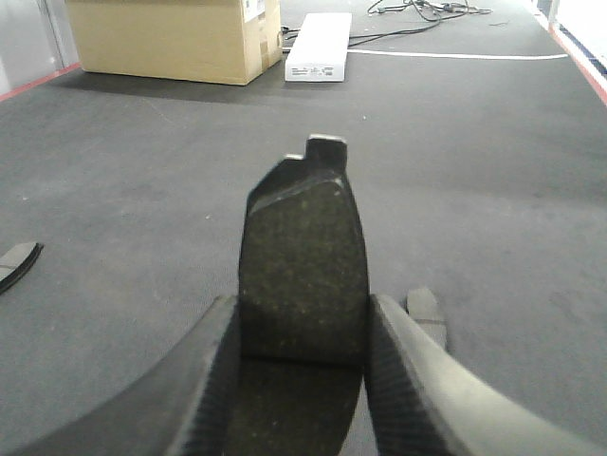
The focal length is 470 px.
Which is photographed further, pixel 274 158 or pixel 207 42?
pixel 207 42

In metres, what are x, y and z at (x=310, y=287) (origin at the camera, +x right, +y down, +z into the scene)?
(0.002, 0.019, 0.119)

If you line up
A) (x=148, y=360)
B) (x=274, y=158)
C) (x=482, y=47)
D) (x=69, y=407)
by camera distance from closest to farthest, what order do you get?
(x=69, y=407)
(x=148, y=360)
(x=274, y=158)
(x=482, y=47)

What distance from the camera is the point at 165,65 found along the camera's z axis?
3.708 ft

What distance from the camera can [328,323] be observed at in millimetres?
120

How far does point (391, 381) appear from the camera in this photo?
0.100 m

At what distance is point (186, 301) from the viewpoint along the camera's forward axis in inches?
19.45

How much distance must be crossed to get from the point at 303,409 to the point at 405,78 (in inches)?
43.04

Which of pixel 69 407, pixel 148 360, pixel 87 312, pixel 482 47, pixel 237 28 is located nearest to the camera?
pixel 69 407

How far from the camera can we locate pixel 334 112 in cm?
94.8

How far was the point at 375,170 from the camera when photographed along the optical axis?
73.2cm

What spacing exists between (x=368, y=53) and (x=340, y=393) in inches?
51.28

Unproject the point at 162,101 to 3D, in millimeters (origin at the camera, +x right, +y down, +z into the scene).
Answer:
(-304, -244, 1028)

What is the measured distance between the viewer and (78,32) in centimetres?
115.3

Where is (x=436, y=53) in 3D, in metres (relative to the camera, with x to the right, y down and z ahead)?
(0.372, -0.439, 1.300)

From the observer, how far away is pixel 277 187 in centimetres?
12.2

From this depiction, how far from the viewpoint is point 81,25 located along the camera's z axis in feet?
3.738

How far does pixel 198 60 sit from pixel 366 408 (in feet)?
3.036

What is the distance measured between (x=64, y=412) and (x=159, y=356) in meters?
0.085

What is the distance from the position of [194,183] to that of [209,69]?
49.3cm

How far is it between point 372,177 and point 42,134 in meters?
0.627

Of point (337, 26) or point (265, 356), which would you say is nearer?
point (265, 356)

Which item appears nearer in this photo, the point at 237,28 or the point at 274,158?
the point at 274,158
